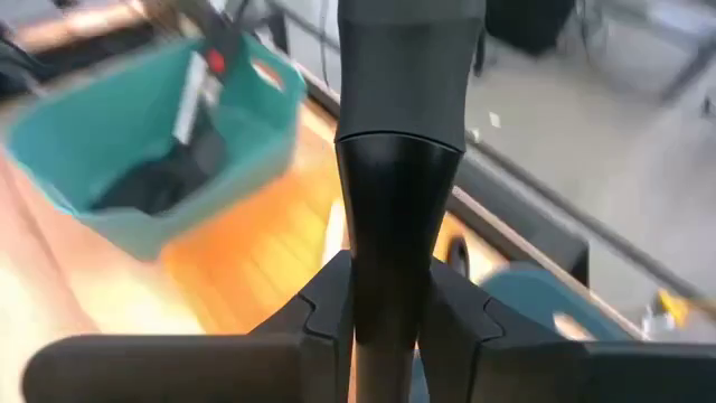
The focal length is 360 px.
Which is further into the scene, the point at (406, 331) or the point at (203, 136)? Return JSON. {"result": "point at (203, 136)"}
Depth reading at the point at (537, 35) in m? Return JSON. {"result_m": 2.09}
Find the distance between the point at (614, 166) and the point at (406, 331). I need it in m. Return JSON. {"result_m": 2.11}
Is the point at (662, 38) less than 1 m away from where the picture was taken? Return JSON. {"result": false}
Please tell me the depth of the point at (614, 166) as seen from the camera. I need it in m. Return JSON. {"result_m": 1.77}
